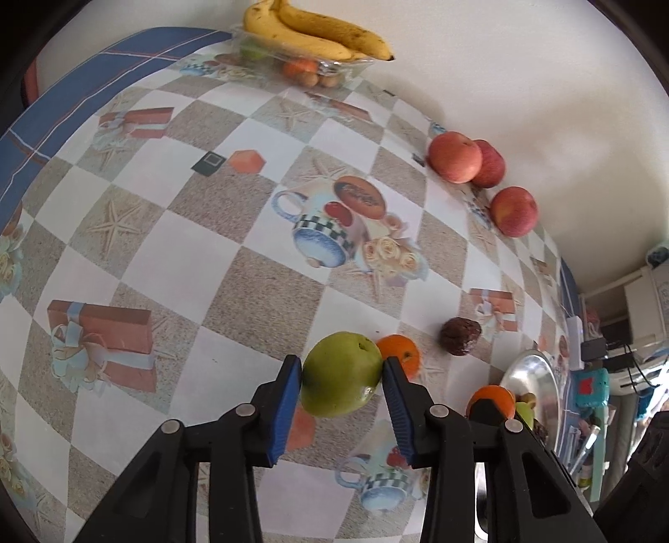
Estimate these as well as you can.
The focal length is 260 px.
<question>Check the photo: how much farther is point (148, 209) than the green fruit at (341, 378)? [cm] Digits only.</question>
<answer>3.3</answer>
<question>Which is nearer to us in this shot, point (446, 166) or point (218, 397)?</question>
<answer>point (218, 397)</answer>
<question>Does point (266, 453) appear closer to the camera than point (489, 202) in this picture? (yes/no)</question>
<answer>yes</answer>
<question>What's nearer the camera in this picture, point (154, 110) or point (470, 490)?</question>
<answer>point (470, 490)</answer>
